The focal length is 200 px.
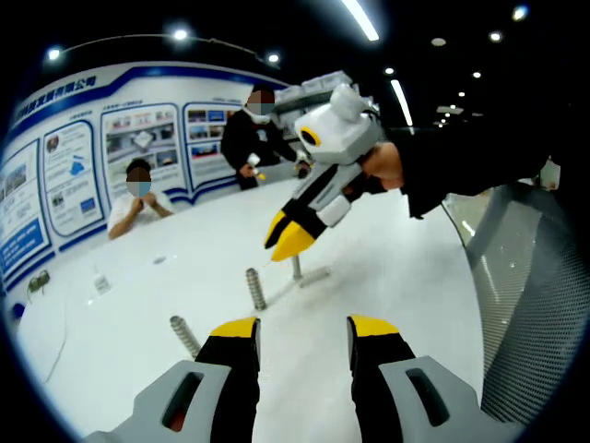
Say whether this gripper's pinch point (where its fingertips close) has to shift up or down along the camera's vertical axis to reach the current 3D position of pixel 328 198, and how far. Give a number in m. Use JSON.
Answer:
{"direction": "up", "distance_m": 0.085}

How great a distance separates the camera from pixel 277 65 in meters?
2.671

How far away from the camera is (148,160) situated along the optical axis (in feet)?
4.961

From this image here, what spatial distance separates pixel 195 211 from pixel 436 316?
0.971 metres

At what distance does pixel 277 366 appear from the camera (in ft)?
0.490

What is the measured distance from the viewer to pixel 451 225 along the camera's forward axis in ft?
1.259

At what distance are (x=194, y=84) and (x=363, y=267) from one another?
8.872ft

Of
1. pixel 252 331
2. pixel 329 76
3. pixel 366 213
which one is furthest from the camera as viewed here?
pixel 329 76

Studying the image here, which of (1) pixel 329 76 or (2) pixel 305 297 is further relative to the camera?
(1) pixel 329 76

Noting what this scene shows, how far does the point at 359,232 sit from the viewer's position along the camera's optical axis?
425 millimetres

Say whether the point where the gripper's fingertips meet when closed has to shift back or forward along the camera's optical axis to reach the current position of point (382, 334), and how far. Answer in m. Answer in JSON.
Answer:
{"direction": "back", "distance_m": 0.037}

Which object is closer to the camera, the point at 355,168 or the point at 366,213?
the point at 355,168

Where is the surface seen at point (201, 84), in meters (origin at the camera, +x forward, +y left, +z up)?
(1.772, 1.246, 1.806)

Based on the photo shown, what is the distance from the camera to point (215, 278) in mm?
307

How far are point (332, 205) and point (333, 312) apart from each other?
12.5 cm

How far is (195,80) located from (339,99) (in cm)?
265.9

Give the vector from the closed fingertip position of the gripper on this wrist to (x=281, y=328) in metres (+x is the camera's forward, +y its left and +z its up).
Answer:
(0.083, 0.023, -0.055)

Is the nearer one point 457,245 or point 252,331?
point 252,331

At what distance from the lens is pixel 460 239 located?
12.34 inches

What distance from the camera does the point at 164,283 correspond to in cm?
29.2

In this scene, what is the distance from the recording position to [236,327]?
87 mm

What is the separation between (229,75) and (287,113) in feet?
4.087

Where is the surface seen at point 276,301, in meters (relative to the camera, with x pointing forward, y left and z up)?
(0.244, 0.031, -0.098)

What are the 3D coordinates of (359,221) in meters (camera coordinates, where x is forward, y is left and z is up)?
(0.482, -0.154, 0.012)

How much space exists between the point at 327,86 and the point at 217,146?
1.610 meters

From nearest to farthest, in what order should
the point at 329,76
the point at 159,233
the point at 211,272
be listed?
the point at 211,272
the point at 159,233
the point at 329,76

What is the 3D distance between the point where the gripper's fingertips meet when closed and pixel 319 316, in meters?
0.107
